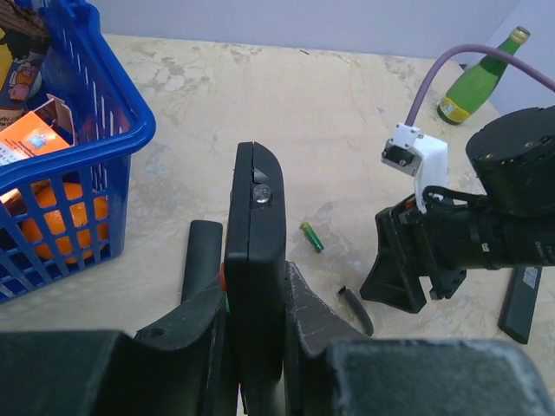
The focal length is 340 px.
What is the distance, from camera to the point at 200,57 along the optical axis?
572 mm

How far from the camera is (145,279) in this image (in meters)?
0.354

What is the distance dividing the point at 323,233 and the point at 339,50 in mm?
458

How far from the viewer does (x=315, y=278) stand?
41.1 centimetres

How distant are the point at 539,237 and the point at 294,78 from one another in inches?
19.10

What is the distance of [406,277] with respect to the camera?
306 mm

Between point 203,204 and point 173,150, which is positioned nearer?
point 203,204

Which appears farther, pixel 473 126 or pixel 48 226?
pixel 473 126

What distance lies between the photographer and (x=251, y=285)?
2.98 inches

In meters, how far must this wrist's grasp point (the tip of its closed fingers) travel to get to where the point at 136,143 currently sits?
0.109

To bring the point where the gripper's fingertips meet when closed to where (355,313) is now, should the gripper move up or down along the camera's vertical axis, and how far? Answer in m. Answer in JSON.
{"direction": "down", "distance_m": 0.098}

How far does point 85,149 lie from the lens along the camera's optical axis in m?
0.182

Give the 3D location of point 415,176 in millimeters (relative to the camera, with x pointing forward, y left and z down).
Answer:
(301, -119, -31)

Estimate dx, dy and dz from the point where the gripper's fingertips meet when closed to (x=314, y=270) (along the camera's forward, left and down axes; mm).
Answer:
(268, -47, 50)

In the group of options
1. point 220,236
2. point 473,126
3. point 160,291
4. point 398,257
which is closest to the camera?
point 398,257

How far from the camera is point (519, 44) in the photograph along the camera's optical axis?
1.823 ft

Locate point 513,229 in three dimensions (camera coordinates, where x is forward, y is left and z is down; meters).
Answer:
(0.252, -0.174, 0.014)

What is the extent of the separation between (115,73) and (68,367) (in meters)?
0.230

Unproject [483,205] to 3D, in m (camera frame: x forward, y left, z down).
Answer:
(0.276, -0.165, -0.004)

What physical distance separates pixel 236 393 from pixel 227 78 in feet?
1.798

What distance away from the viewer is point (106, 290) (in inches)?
13.29

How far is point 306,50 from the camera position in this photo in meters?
0.677

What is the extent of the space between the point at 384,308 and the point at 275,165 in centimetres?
37.2

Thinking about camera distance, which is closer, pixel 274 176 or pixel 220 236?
pixel 274 176

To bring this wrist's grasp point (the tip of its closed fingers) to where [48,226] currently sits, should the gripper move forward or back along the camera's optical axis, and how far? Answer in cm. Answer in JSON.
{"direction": "forward", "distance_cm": 8.9}

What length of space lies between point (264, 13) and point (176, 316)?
2.088 ft

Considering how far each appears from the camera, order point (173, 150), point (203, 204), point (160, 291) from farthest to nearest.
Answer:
point (173, 150) → point (203, 204) → point (160, 291)
